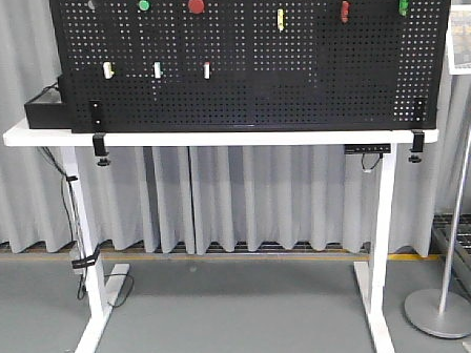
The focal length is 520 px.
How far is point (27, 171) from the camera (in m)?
2.348
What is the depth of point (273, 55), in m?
1.323
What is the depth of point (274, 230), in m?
2.385
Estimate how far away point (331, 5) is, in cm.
129.8
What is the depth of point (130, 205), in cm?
235.1
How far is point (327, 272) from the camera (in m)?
2.338
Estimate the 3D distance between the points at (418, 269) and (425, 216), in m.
0.258
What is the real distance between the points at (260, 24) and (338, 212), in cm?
120.4
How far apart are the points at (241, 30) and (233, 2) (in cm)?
7.1
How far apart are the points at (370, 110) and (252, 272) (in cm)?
111.4
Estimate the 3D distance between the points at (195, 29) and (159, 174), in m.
1.008
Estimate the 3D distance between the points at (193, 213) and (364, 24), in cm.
125.1
